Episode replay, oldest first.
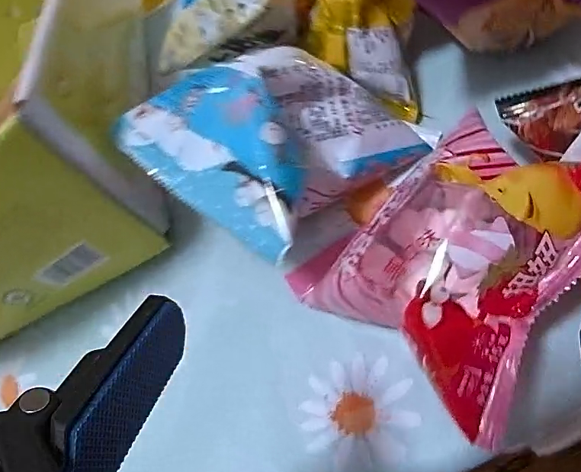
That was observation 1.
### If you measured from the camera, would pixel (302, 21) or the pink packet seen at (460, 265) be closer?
the pink packet seen at (460, 265)

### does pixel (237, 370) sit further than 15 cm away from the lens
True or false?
true

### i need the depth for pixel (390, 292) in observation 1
17.8 cm

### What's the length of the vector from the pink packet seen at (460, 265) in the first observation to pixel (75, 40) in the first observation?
20.8 cm

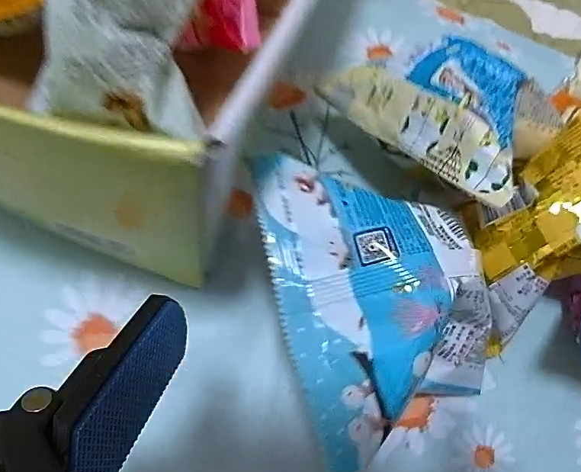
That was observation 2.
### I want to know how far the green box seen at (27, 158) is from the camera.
14.3 cm

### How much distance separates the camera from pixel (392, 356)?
16.0 cm

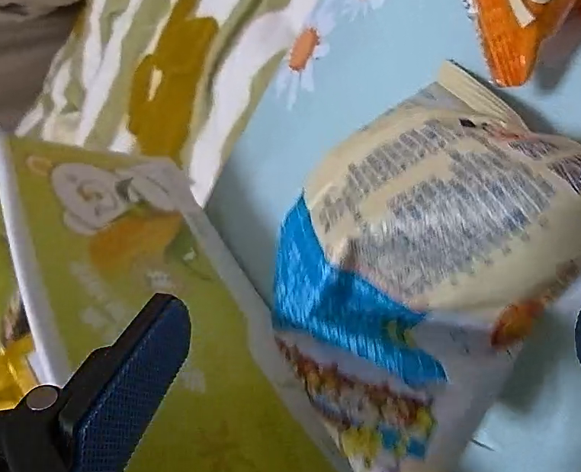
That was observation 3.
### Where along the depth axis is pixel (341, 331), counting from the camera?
11.6 cm

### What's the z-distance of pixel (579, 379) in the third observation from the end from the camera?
16.2 cm

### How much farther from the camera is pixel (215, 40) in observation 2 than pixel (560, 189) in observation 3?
15.2 cm

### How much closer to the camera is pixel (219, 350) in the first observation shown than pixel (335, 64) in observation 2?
5.2 cm

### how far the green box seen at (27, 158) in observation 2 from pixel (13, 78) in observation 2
14.6 cm

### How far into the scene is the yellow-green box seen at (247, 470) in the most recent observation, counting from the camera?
14.2 cm

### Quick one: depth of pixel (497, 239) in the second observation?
21.1 cm

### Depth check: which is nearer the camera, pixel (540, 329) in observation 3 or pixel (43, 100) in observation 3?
pixel (540, 329) in observation 3

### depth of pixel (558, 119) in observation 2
21.6 cm

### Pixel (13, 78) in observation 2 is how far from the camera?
24.4 cm

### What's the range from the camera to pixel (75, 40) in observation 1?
20.8 cm

